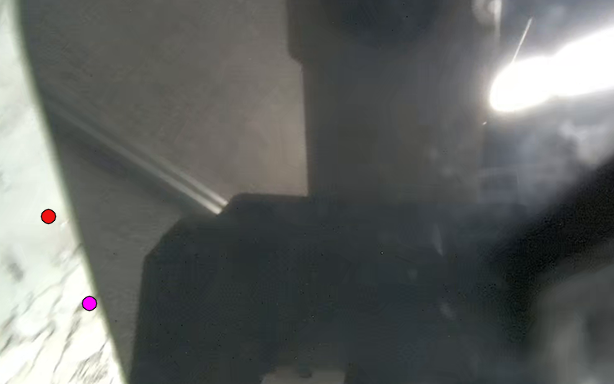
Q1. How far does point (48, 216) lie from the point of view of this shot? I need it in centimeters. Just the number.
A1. 22.7

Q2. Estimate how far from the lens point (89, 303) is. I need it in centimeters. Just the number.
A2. 22.3

